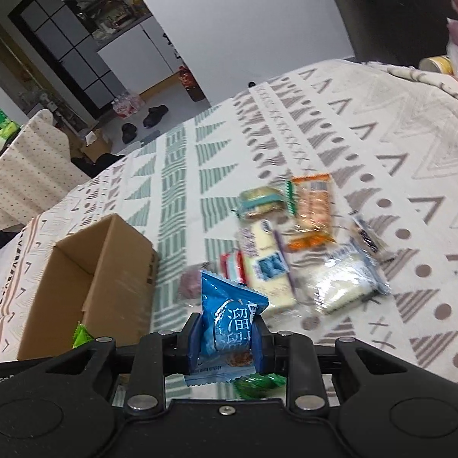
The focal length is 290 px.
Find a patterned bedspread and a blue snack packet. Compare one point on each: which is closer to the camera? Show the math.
Patterned bedspread: pixel (410, 152), depth ≈ 29.3 cm
Blue snack packet: pixel (230, 306), depth ≈ 13.3 cm
Depths: 13.3 < 29.3
Closer to the camera: blue snack packet
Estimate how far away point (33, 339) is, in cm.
31.5
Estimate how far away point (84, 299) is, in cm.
42.6
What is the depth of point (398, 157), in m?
0.302
